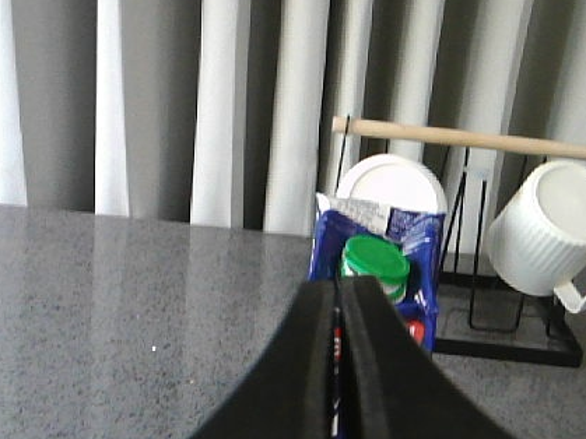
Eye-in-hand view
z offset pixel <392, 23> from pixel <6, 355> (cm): 14
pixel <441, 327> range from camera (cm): 62
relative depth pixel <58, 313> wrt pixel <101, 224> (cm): -17
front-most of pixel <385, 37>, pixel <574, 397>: pixel <574, 397>
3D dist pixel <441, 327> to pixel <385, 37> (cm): 30
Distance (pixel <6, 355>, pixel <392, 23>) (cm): 46
